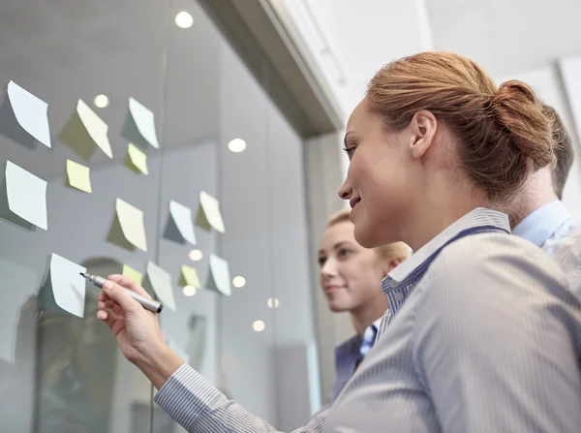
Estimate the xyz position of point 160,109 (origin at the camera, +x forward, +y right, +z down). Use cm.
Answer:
(143, -31, -25)

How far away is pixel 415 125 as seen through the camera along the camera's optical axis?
829 millimetres

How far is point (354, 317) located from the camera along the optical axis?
5.90 feet

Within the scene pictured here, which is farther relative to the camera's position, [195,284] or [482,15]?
[482,15]

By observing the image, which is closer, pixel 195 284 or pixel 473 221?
pixel 473 221

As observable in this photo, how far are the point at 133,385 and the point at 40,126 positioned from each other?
0.51m

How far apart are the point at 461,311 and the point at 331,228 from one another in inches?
52.1

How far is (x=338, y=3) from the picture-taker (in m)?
2.77

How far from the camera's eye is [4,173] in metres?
0.96

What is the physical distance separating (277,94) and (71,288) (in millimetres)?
1334

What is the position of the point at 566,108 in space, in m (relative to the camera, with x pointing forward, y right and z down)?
(3.14, 1.42, -0.55)

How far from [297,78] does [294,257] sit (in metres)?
0.65

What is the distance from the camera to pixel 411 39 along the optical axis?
2578 mm

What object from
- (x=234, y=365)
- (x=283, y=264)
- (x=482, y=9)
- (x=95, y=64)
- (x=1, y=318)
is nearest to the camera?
(x=1, y=318)

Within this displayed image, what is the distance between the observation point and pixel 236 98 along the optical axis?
1865mm

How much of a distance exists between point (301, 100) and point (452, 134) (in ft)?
5.18

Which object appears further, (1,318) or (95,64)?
(95,64)

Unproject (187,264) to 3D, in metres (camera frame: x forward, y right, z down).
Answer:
(1.41, -0.24, 0.11)

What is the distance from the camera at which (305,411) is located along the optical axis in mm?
1928

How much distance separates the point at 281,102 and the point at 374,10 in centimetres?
76

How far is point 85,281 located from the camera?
1104 millimetres

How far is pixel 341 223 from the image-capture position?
187 cm

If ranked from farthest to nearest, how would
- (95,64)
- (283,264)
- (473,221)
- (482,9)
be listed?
(482,9) → (283,264) → (95,64) → (473,221)
